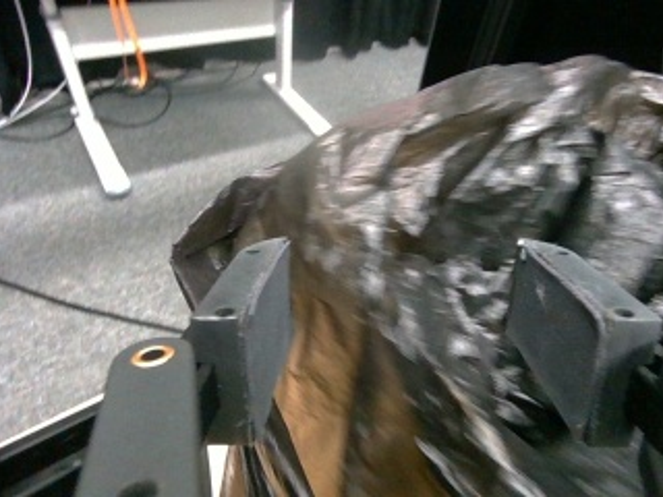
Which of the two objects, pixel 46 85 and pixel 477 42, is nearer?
pixel 477 42

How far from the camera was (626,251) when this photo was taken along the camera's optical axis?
13.8cm

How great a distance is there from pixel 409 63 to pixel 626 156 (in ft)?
7.525

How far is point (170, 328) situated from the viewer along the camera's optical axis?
1109 millimetres

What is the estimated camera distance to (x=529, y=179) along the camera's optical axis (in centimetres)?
13.8

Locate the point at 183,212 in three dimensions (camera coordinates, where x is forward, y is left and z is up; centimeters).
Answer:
(137.3, 44.1, 10.8)

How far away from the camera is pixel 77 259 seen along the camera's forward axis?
1.220 m

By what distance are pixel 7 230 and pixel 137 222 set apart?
1.074 feet

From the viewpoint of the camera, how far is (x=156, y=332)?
3.613ft

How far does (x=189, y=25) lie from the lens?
5.094 ft

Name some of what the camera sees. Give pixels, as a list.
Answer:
- bag [456,239]

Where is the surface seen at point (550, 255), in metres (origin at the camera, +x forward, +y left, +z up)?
(0.087, -0.044, -0.001)

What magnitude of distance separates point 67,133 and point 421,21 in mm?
1779

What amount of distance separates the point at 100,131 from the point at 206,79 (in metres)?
0.543

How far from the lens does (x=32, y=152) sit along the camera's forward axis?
1.484 meters

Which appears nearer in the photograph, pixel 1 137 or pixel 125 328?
pixel 125 328

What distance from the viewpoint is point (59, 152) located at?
1.498 metres

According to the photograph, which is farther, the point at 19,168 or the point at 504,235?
the point at 19,168
